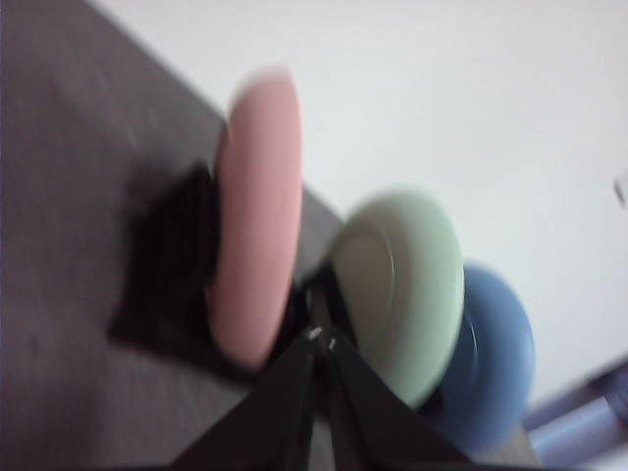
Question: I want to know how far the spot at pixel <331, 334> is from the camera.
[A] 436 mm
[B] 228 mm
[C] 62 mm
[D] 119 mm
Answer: D

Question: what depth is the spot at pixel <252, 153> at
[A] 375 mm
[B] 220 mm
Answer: B

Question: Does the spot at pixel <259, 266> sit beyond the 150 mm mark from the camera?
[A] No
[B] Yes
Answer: B

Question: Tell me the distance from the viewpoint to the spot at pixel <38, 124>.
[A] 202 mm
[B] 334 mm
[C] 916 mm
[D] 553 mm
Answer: B

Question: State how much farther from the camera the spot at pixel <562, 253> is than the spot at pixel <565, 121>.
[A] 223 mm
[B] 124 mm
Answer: A

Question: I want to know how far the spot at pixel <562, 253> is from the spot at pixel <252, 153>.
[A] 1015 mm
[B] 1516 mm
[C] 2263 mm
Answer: A

